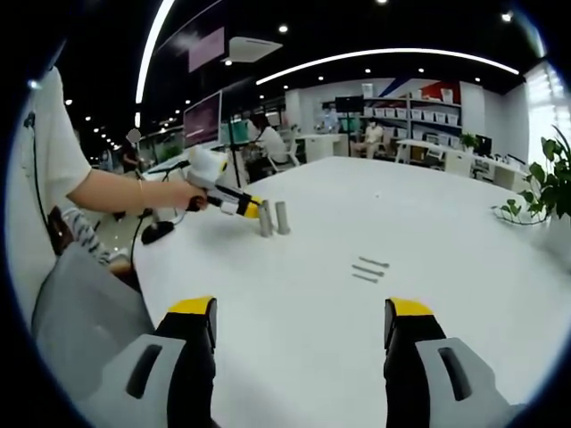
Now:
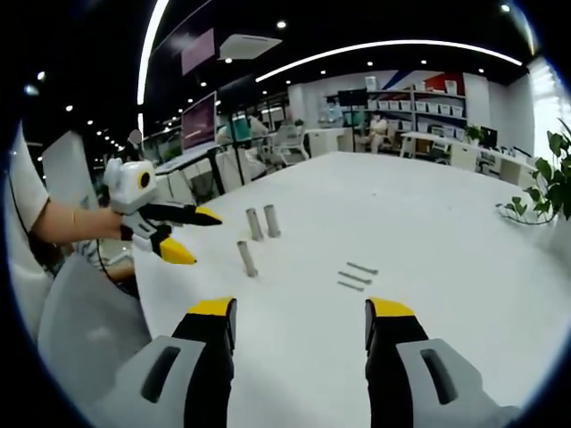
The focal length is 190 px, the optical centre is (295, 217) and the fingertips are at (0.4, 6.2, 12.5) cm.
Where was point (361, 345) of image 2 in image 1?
[381, 343]
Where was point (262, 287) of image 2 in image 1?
[275, 279]
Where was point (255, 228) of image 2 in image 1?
[265, 225]
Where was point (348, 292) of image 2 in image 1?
[362, 283]
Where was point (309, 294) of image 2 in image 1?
[324, 286]
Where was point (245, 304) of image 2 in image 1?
[255, 296]
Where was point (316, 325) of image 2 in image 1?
[334, 314]
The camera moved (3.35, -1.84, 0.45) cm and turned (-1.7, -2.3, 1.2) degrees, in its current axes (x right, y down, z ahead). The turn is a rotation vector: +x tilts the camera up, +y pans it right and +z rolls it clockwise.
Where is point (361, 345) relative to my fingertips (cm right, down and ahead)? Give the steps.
Match in image 1: (381, 343)
Lens distortion: too large to triangulate
Estimated depth ≈ 16.2 cm
Right of the camera ≈ 7.2 cm
Down from the camera ≈ 13.9 cm
Offset = (right, down, depth) - fingertips = (7.2, 13.9, 16.2) - (0.4, 6.2, 12.5) = (6.8, 7.7, 3.7) cm
Would the fingertips close on that exact spot? no
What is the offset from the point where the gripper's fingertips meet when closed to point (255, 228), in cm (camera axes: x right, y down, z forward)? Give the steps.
Match in image 1: (265, 225)
Lens distortion: small
With the camera's turn undone = (265, 225) rotated by (1.7, 2.3, -1.2) degrees = (273, 220)
Disparity in x = 273 - 255 = 18 px
Pixels from centre = 273 - 295 = -22 px
Depth = (focal length · move right - pixels from centre · move ahead) / disparity = (190 · 3.35 - (-22) · 0.45) / 18 = (636.5 - (-9.9)) / 18 = 646.4 / 18 = 35.9 cm
Right of the camera = (x - centre x) · depth / focal length = (255 - 295) · 35.9 / 190 = -7.6 cm
Down from the camera = (y - centre y) · depth / focal length = (228 - 217) · 35.9 / 190 = 2.1 cm
Offset = (right, down, depth) - fingertips = (-7.6, 2.1, 35.9) - (0.4, 6.2, 12.5) = (-8.0, -4.1, 23.4) cm
Would the fingertips close on that exact spot? no
